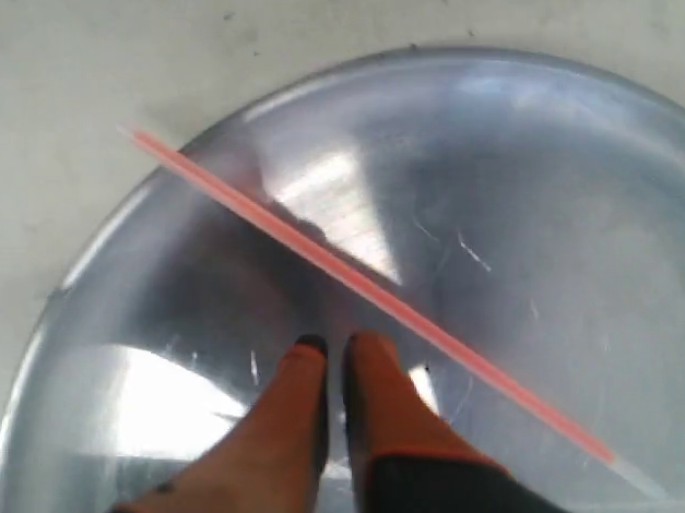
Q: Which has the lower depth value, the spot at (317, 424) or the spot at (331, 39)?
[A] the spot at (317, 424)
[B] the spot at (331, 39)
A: A
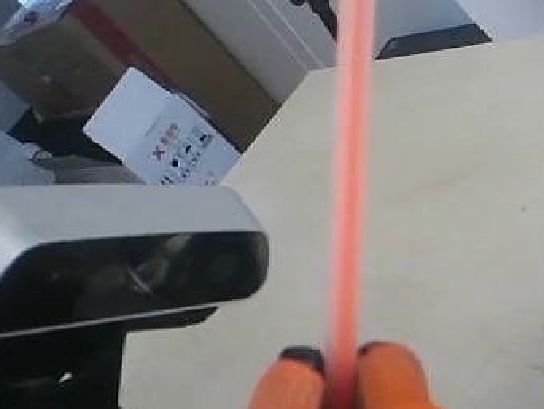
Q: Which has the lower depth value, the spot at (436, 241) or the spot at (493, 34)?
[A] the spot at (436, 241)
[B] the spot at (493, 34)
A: A
